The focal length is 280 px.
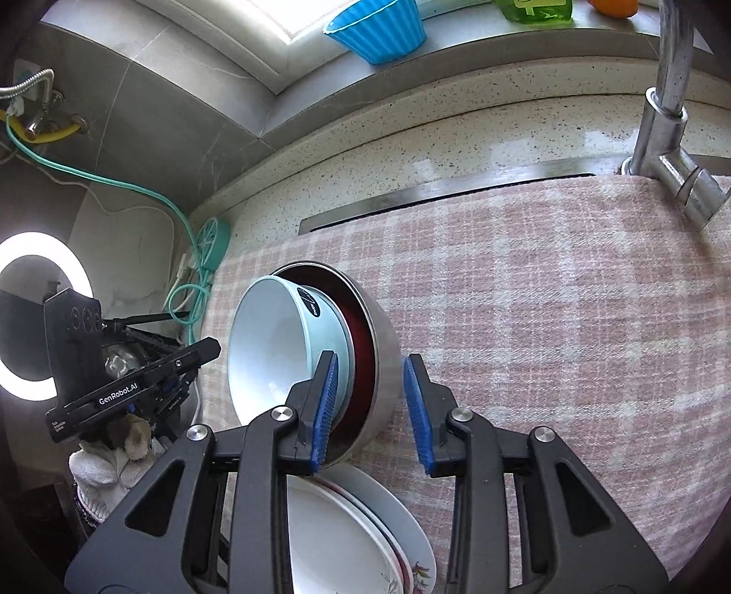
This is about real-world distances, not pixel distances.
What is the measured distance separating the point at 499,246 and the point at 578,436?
14.1cm

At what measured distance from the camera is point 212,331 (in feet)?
1.199

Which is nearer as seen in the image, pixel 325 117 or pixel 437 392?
pixel 437 392

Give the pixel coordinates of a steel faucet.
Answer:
(672, 137)

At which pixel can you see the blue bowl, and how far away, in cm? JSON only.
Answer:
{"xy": [274, 347], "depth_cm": 17.3}

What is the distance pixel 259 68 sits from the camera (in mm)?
307

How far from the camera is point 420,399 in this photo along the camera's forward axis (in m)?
0.087

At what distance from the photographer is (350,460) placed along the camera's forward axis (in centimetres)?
20.5

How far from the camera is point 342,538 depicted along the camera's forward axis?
17.0 centimetres

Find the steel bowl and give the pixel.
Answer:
(378, 365)

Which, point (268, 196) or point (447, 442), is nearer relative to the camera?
point (447, 442)

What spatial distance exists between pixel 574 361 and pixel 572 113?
243 millimetres

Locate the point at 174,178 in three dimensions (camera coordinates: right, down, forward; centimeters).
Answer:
(-36.5, -22.0, 41.7)

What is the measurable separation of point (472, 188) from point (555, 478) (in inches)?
9.37

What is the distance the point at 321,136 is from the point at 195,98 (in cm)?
18.3

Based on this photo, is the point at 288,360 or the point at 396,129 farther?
the point at 396,129

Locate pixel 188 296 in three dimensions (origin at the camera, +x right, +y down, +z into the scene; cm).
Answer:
(-33.8, 0.4, 46.3)

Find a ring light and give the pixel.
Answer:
(40,315)

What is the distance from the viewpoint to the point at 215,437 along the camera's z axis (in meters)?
0.064

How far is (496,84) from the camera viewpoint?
8.14 inches

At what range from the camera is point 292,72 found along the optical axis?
0.322 meters
